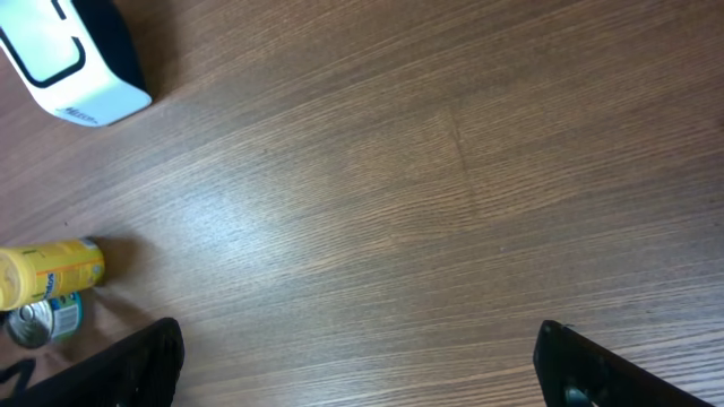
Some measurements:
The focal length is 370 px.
Is the scanner at pixel (68, 62) positioned to the left or right of the gripper in this frame? Use a full sentence. Answer: The lateral correction needed for the scanner at pixel (68, 62) is to the left.
Quick check: fingertips to the scanner at pixel (68, 62), along the approach axis, how far, in cm? Roughly is fine. Use a full sentence. Answer: The forward offset of the scanner at pixel (68, 62) from the gripper's fingertips along the tool axis is 27 cm.
